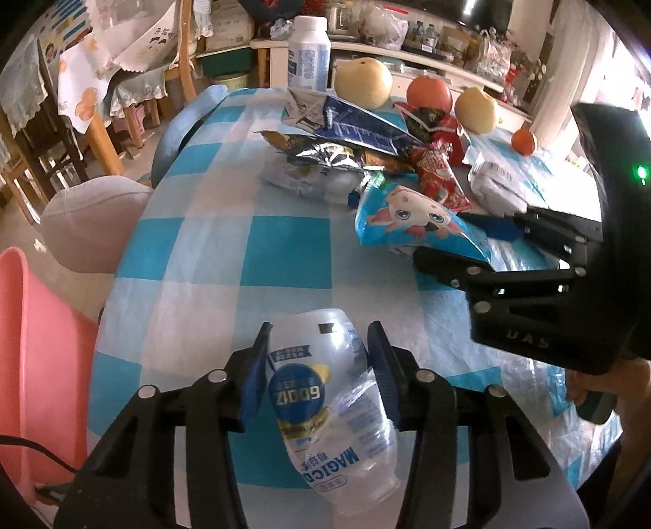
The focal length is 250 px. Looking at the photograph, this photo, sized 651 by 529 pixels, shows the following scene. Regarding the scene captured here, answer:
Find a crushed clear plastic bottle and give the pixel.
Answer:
[326, 407]

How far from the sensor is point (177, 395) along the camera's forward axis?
2.61 inches

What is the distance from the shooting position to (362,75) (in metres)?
0.257

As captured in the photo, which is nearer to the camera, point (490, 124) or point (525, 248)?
point (525, 248)

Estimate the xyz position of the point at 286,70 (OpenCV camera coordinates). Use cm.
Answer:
(-18.1, -99.4, 97.8)

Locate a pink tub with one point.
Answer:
(29, 366)

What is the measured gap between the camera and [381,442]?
0.082 meters

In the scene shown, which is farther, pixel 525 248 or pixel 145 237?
pixel 525 248

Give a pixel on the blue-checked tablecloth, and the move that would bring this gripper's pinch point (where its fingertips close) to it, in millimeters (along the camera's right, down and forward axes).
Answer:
(195, 252), offset (-86, -44, 26)

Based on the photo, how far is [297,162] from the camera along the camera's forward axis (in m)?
0.179

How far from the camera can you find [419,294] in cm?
15.1

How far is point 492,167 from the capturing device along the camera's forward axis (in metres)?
0.217

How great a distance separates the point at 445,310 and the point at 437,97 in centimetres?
32.2

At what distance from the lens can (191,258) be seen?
0.154 m

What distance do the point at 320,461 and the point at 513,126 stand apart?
2002mm

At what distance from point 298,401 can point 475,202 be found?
23.4 centimetres

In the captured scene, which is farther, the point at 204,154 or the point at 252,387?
the point at 204,154

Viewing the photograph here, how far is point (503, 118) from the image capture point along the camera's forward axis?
110.6 cm

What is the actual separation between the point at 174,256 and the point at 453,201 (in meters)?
0.221

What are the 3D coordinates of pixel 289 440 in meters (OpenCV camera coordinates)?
(-0.012, 0.067, 0.078)
